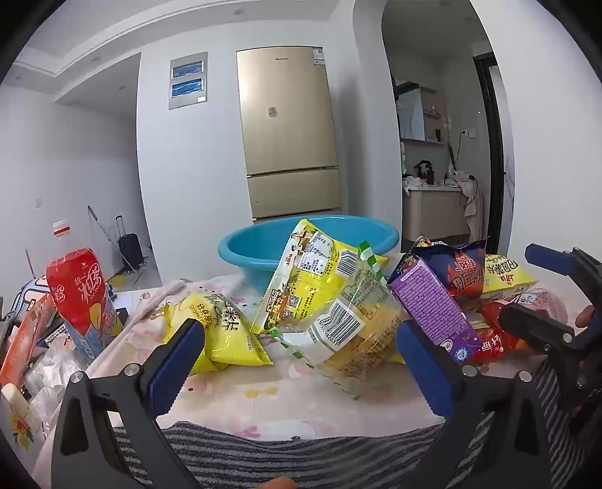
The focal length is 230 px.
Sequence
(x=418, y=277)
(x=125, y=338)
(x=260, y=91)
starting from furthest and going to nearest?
(x=260, y=91) > (x=125, y=338) > (x=418, y=277)

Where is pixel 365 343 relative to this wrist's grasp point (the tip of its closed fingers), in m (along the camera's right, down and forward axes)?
(0.050, 0.034, 0.032)

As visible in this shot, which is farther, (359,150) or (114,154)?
(114,154)

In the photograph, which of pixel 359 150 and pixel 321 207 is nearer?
pixel 321 207

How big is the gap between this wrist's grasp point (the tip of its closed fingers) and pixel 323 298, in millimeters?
100

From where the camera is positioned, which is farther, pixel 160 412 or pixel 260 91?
pixel 260 91

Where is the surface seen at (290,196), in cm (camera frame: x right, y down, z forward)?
(-5.9, -32.1, 126.3)

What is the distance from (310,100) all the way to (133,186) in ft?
10.413

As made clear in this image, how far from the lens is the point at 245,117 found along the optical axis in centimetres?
107.4

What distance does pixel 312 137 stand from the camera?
117.3 centimetres

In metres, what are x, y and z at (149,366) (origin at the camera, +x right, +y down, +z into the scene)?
(-0.055, 0.041, 0.063)

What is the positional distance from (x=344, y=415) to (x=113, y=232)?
3427 millimetres

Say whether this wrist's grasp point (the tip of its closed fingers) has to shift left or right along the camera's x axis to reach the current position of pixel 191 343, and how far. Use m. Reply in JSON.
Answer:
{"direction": "left", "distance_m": 0.049}

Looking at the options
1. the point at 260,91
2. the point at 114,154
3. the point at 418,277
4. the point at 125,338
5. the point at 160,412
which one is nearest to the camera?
the point at 160,412

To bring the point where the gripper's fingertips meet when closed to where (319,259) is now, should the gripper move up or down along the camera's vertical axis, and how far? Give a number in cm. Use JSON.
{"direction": "up", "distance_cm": 2.8}

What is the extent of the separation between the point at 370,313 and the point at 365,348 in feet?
0.093

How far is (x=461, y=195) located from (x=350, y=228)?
5.270 feet

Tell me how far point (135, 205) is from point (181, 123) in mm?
2233

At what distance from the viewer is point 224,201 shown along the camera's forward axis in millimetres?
1681

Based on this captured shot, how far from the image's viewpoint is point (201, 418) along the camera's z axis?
0.172 meters

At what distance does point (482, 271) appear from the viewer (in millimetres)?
234

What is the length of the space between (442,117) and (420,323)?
2474mm

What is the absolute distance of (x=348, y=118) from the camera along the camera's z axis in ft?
4.918

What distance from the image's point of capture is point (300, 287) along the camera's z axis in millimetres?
238

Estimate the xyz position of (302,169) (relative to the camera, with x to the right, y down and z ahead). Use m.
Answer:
(0.008, -0.466, 1.227)

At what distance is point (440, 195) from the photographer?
1.489m

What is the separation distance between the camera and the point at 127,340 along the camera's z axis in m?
0.237
